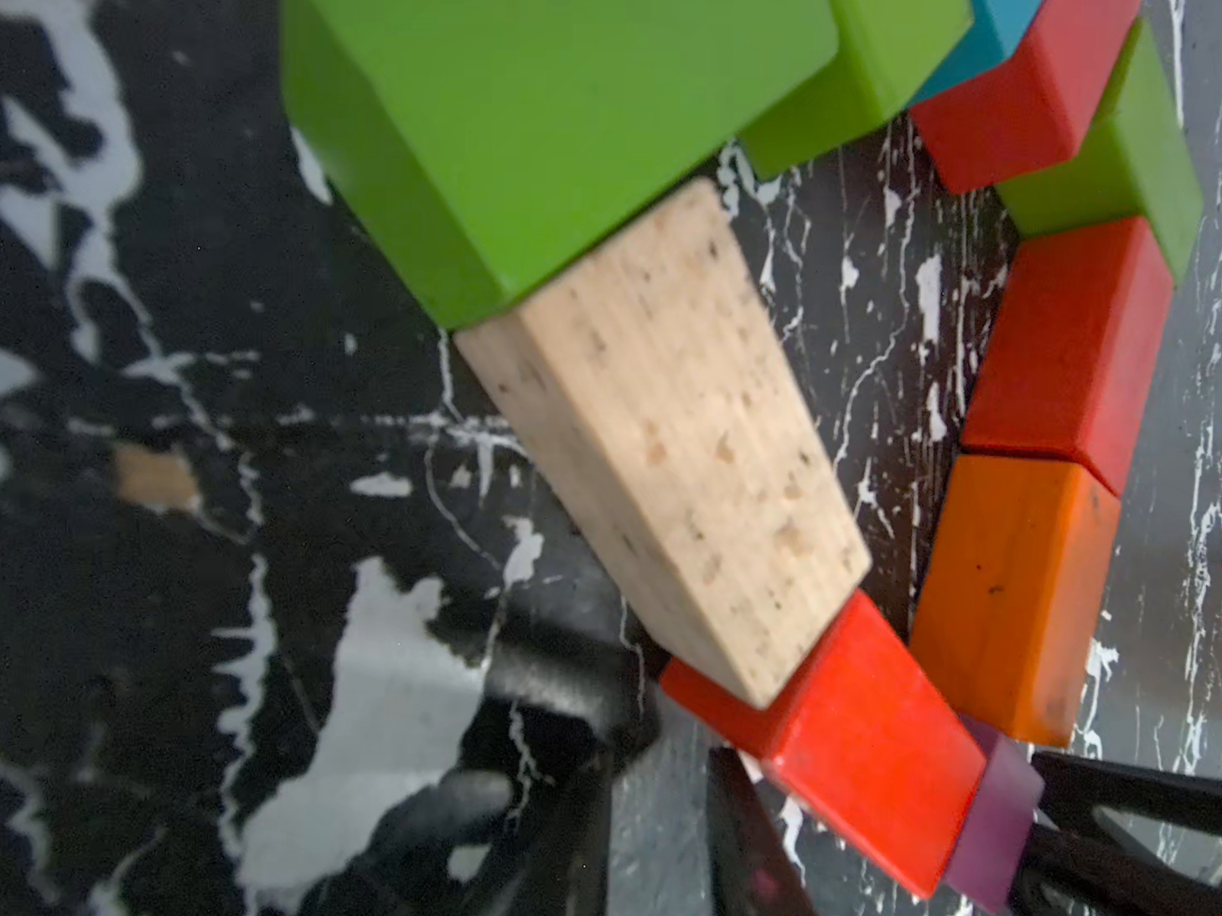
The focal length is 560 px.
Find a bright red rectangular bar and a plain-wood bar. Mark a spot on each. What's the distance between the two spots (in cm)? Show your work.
Bright red rectangular bar: at (860, 746), depth ≈ 8.9 cm
Plain-wood bar: at (675, 441), depth ≈ 6.6 cm
Gap in the image plane ≈ 5.3 cm
Depth gap = 8.9 − 6.6 = 2.3 cm
Straight-line distance = √(gap in the image plane² + depth gap²) = √(5.3² + 2.3²) = 5.8 cm
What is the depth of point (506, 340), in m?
0.063
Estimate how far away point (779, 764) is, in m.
0.081
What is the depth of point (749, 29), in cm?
6.6
